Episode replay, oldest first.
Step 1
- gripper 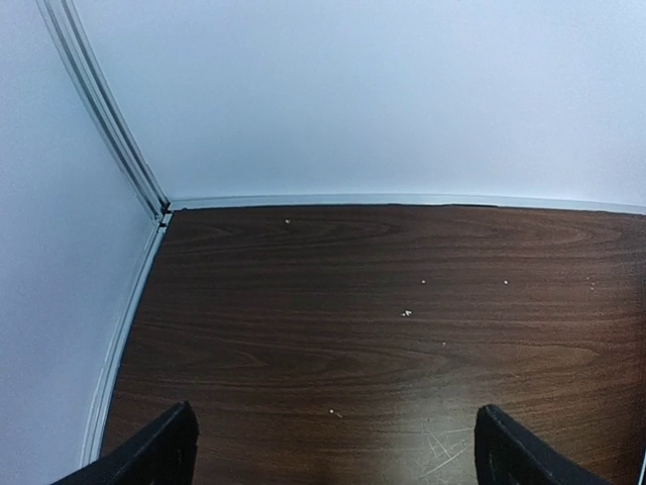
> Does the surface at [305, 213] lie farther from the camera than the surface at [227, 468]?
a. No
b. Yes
b
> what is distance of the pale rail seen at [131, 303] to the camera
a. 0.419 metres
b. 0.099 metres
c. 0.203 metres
a
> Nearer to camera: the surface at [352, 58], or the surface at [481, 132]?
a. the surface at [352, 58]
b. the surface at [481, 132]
a
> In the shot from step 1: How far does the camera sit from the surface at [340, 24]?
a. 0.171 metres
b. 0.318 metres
b
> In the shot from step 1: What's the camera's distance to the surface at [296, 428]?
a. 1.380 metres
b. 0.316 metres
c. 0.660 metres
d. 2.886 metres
b
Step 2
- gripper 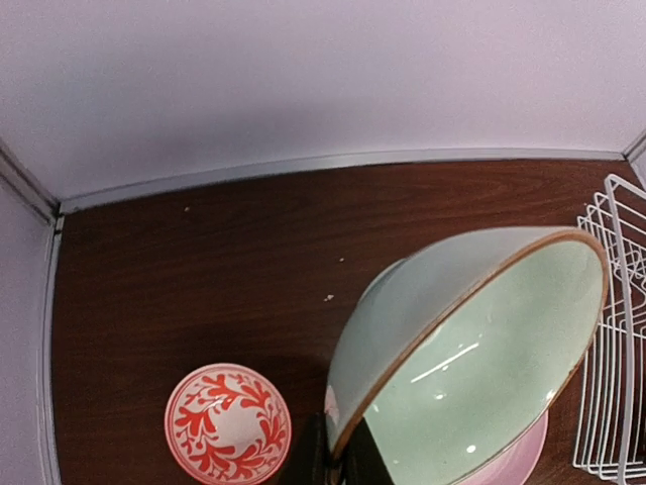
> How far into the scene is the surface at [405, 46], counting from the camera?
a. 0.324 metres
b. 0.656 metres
a
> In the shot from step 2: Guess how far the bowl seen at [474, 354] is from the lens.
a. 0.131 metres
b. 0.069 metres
a
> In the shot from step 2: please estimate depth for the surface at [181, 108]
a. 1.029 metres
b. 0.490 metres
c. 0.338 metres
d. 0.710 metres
c
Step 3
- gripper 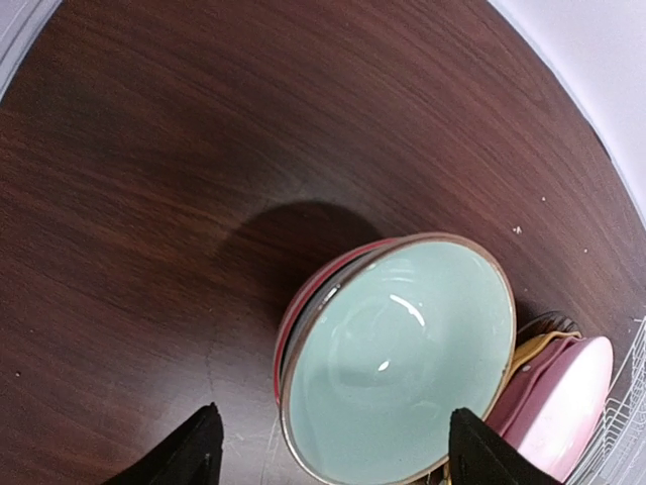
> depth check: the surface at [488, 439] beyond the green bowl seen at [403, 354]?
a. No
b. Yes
a
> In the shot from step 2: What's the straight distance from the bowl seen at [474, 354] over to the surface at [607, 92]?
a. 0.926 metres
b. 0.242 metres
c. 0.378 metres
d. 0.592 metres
d
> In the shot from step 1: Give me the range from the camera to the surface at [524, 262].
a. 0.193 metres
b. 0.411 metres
b
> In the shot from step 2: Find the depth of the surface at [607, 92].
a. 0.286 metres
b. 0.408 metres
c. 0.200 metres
b
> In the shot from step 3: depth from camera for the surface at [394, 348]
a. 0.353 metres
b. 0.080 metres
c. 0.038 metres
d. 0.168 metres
d
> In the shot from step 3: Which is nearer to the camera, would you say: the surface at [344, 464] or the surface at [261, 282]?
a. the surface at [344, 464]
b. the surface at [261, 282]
a
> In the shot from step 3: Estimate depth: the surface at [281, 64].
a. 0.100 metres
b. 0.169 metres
b
